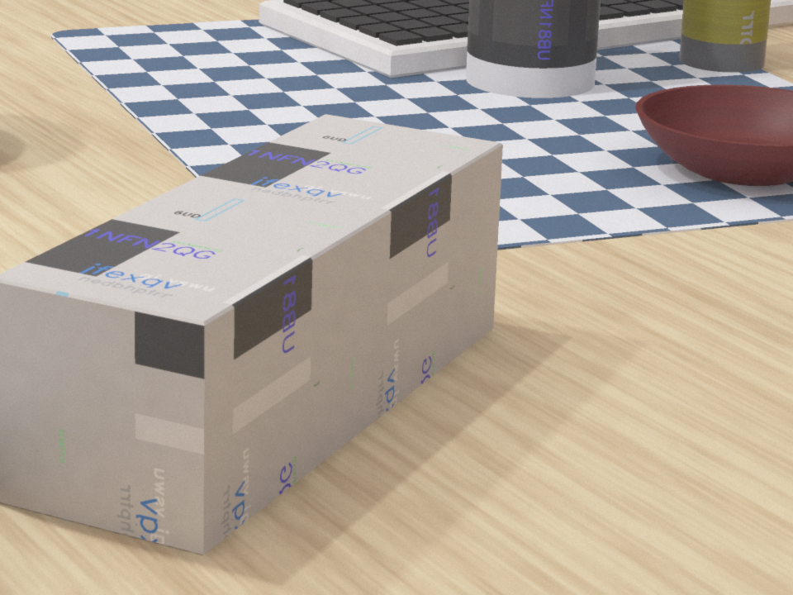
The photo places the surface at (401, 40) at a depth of 1121 millimetres.
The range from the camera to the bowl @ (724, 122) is 1013 millimetres.
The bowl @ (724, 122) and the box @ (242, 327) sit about 457 millimetres from each other.
